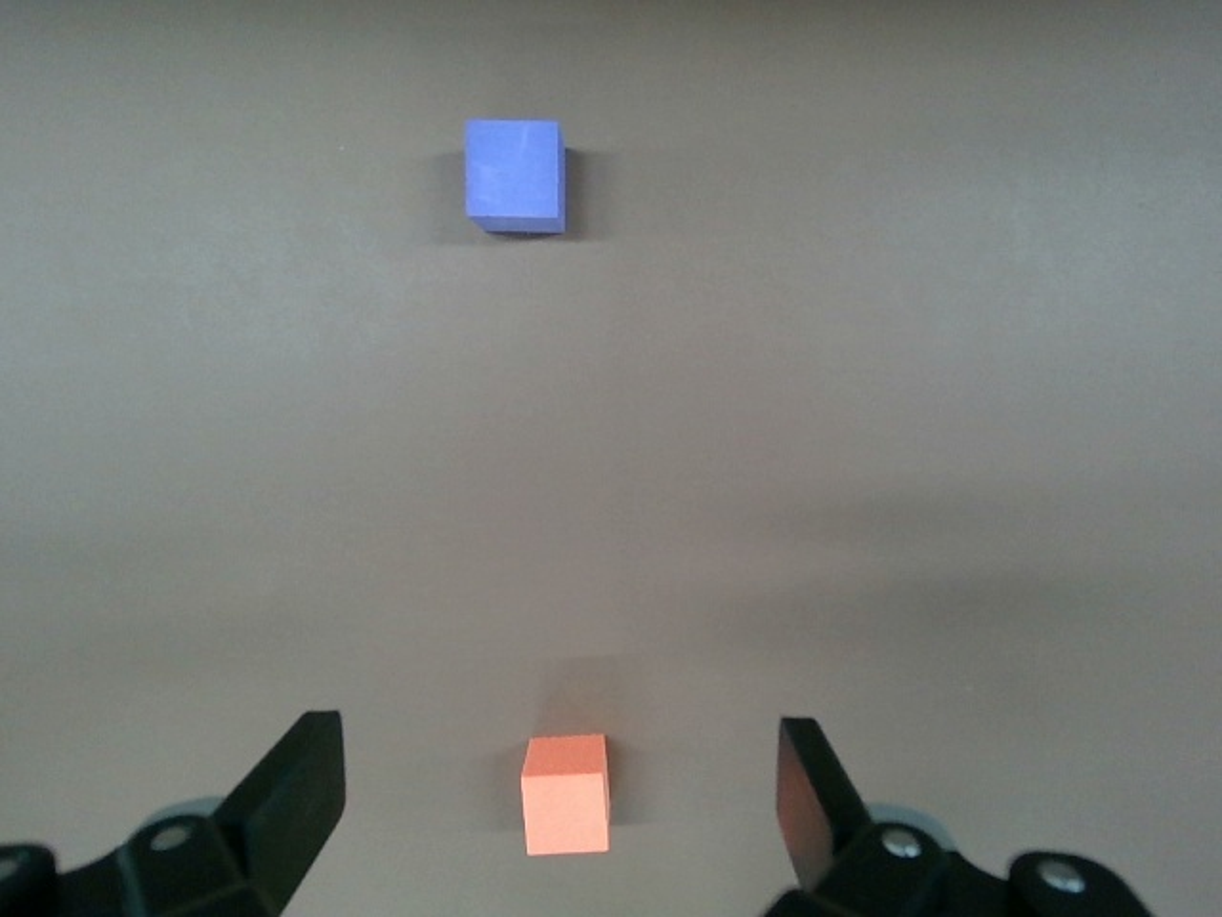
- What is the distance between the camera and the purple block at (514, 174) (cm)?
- roughly 47.2 cm
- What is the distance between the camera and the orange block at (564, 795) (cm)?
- roughly 54.0 cm
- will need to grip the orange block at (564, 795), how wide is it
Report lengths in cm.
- roughly 6.4 cm
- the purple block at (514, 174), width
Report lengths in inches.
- roughly 2.6 in
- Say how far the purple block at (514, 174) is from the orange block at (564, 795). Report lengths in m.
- roughly 0.435 m
